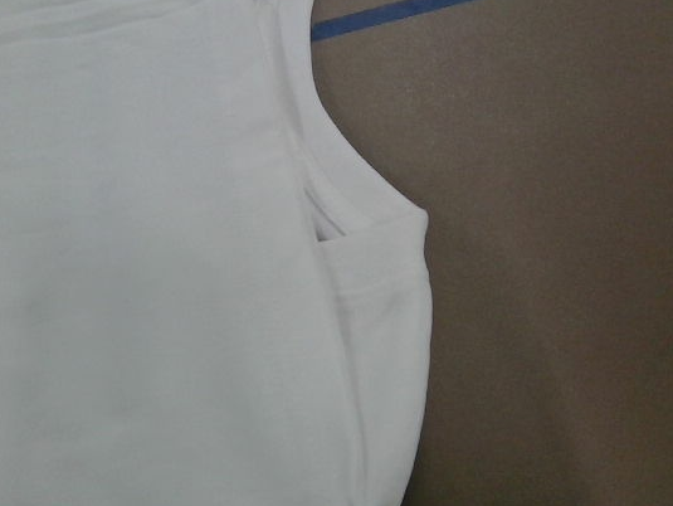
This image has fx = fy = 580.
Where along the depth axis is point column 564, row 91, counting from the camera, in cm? Around 24.6 cm
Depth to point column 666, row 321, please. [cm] Around 21.1 cm
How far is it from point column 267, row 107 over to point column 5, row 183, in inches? Around 4.7 in
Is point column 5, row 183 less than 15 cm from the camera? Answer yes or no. No
